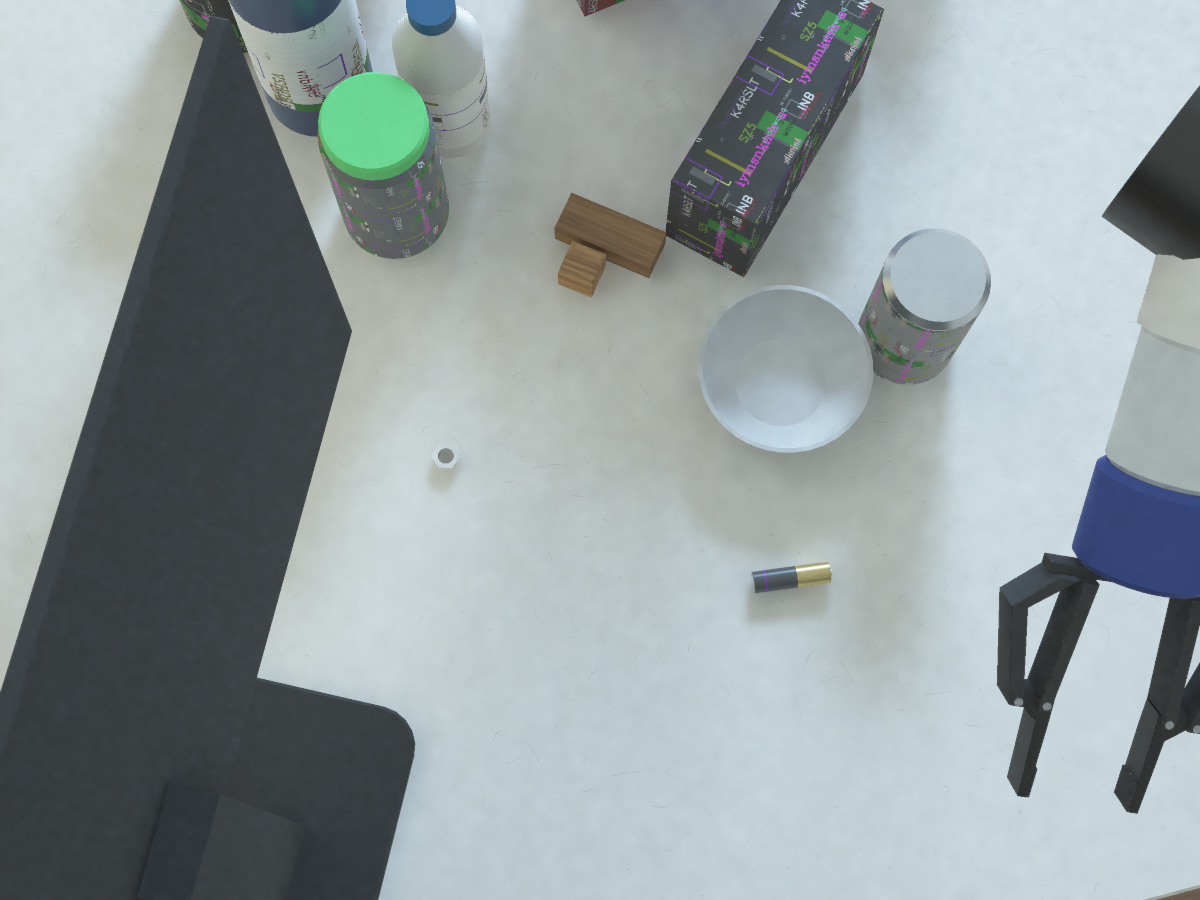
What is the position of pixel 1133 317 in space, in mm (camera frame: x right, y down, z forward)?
(360, -89, 1229)

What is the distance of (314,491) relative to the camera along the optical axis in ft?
3.920

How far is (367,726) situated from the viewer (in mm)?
1146

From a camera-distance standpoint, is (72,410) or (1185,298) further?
(72,410)

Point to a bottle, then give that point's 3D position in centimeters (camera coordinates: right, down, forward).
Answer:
[446,71], at (-9.6, -23.7, 114.0)

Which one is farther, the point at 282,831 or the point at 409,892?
the point at 409,892

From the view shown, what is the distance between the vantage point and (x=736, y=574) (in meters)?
1.183

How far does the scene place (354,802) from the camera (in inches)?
44.65

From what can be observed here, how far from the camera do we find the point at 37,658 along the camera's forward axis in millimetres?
648

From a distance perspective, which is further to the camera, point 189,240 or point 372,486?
point 372,486

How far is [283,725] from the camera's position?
3.759 ft

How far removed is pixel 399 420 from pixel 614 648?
0.682ft

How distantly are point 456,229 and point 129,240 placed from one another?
0.729 ft

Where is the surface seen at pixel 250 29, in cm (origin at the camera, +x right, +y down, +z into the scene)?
(-21.5, -25.9, 112.4)

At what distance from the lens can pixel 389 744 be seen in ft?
3.751

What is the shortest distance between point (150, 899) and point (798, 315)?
0.578 metres

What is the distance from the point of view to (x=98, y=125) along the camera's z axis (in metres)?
1.260

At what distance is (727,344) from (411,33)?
287 millimetres

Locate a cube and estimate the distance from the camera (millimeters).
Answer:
(581, 269), 1209 millimeters
